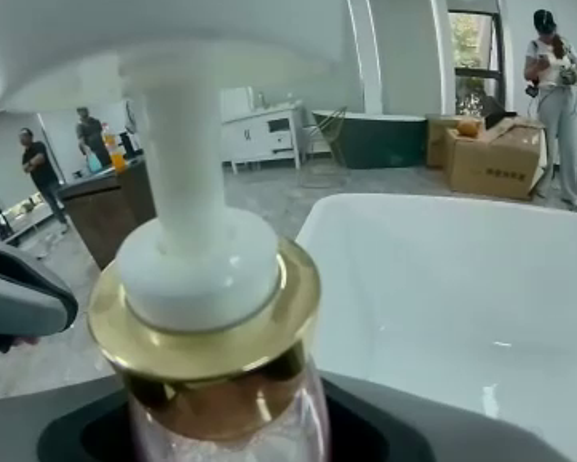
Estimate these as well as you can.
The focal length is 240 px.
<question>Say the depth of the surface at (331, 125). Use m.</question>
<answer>2.436 m</answer>
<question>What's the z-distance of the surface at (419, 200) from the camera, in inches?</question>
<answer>26.6 in</answer>
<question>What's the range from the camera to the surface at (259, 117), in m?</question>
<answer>2.993 m</answer>
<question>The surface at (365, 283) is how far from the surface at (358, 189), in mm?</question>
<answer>1714 mm</answer>
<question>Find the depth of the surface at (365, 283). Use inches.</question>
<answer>32.1 in</answer>
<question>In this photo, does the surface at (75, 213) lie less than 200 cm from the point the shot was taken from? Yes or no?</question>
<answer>yes</answer>
